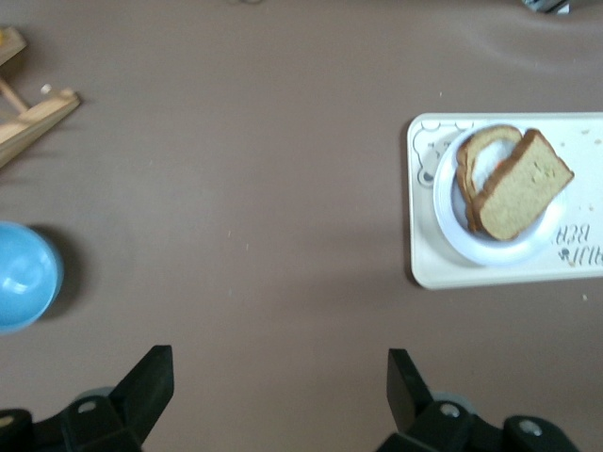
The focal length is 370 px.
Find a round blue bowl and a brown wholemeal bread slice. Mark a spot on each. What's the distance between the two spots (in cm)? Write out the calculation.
Round blue bowl: pixel (30, 261), depth ~ 49.5 cm
Brown wholemeal bread slice: pixel (522, 187), depth ~ 51.8 cm
Difference across the image ~ 69.4 cm
Depth difference = 51.8 - 49.5 = 2.3 cm
Distance = sqrt(difference across the image**2 + depth difference**2) = sqrt(69.4**2 + 2.3**2) = 69.4 cm
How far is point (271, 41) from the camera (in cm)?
53.9
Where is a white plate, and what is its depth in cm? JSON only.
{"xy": [478, 247], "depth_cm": 57.7}
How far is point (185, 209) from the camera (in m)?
0.530
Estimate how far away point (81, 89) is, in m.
0.510
